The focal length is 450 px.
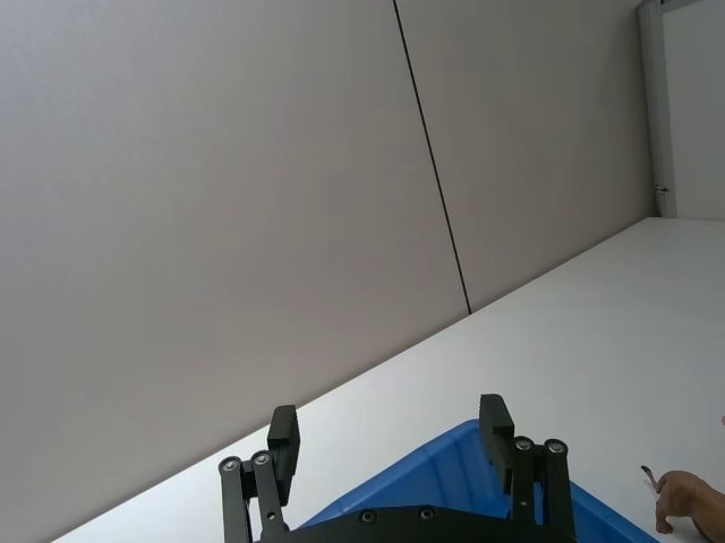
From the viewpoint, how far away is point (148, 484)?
0.498m

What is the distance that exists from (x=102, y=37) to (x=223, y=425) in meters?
0.432

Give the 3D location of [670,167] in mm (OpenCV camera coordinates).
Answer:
(522, -166, 755)

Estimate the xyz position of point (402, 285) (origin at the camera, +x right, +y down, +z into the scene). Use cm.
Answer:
(5.3, 2.9, 61.6)

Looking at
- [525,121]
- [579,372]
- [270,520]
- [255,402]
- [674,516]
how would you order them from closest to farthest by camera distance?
[270,520] → [674,516] → [579,372] → [255,402] → [525,121]

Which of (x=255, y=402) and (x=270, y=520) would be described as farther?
(x=255, y=402)

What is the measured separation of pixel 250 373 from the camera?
0.536 metres

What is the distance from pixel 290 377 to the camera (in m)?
0.560

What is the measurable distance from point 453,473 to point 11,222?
45.1cm

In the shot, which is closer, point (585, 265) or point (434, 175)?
point (434, 175)

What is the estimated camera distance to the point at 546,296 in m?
0.652

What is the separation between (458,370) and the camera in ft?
1.782

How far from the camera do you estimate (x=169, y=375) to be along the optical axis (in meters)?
0.493

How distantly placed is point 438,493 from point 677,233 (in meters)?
0.635

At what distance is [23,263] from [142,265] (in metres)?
0.102

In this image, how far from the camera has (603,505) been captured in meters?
0.257

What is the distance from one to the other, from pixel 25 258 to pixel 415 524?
45.6 centimetres

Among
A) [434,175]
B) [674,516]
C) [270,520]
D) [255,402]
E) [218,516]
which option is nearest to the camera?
[270,520]

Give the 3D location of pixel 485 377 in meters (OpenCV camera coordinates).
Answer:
(0.140, 0.130, 0.515)

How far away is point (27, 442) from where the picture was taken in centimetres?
43.9

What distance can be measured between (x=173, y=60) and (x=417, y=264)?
1.244ft

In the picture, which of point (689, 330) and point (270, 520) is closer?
point (270, 520)

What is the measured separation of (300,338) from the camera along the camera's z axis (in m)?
0.559
